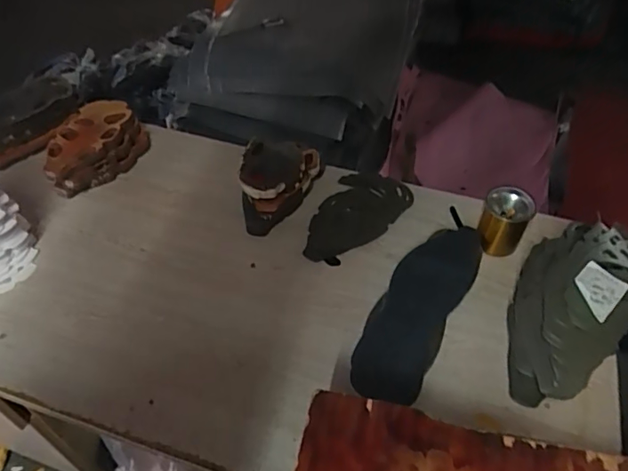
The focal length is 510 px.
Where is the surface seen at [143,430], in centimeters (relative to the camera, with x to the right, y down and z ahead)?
(-21.3, 24.5, 63.9)

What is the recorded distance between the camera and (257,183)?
851mm

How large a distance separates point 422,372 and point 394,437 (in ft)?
0.65

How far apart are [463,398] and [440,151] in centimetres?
120.3

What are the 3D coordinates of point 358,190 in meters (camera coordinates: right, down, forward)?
(0.082, -0.082, 0.928)

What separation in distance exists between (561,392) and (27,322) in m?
0.73

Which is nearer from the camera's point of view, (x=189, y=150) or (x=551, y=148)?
(x=189, y=150)

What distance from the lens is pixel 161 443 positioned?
62.8 centimetres

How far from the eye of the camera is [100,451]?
108.6cm

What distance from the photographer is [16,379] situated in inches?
26.94

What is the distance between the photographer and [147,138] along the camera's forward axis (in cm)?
101.0

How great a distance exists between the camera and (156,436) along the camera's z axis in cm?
63.2

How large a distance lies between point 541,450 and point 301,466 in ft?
0.76

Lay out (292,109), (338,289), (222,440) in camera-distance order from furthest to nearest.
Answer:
(292,109) → (338,289) → (222,440)

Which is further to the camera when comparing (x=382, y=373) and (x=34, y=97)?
(x=34, y=97)

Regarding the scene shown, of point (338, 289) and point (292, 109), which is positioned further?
point (292, 109)

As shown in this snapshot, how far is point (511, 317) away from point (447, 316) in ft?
0.28

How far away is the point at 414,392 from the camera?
67.7 centimetres

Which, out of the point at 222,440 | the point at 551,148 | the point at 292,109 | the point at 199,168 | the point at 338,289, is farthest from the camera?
the point at 551,148

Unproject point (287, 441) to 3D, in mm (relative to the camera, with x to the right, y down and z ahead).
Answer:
(-33, 256, 634)

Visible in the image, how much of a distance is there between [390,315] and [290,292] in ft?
0.51

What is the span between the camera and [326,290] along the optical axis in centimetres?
78.3

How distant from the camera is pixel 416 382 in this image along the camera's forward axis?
26.95 inches
